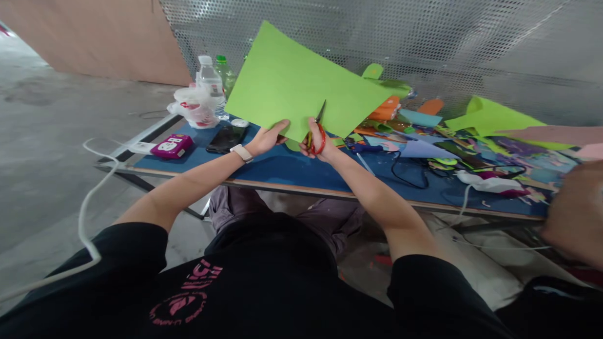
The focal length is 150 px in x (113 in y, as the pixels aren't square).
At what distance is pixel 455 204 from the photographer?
44.2 centimetres

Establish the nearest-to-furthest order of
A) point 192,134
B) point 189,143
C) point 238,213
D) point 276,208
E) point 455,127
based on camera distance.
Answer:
point 189,143, point 192,134, point 238,213, point 455,127, point 276,208

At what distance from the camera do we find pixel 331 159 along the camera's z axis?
0.360 metres

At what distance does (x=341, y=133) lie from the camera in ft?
1.300

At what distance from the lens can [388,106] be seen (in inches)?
23.69

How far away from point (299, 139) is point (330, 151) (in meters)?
0.084

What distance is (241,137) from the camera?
1.527 ft

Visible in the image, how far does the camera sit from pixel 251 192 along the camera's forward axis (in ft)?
2.111

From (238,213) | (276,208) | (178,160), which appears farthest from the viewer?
(276,208)

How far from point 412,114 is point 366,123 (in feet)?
0.602

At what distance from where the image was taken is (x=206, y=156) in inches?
15.21

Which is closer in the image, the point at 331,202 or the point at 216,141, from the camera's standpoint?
the point at 216,141

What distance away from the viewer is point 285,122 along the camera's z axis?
338 millimetres

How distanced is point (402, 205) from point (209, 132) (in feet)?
1.932

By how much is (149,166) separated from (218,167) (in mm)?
206

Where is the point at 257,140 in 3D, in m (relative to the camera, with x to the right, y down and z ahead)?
(-0.101, -0.087, 0.339)

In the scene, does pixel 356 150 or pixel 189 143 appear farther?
pixel 356 150

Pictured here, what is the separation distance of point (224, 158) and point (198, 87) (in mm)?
280

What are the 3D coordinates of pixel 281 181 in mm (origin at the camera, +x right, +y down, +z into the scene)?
(-52, 39, 386)

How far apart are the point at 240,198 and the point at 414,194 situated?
553 mm

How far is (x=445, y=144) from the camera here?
0.752m

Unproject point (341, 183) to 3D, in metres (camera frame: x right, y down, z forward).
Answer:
(0.102, 0.050, 0.413)
